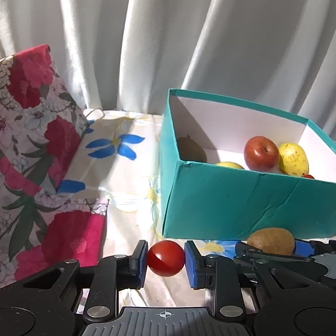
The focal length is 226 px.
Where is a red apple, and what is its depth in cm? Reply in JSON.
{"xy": [260, 153], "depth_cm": 34.7}
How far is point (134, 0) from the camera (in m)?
0.29
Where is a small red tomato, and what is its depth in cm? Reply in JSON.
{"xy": [166, 258], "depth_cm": 12.6}
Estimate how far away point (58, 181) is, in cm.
29.5
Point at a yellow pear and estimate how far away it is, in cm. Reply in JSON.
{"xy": [293, 159], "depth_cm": 35.9}
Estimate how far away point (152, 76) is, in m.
0.42
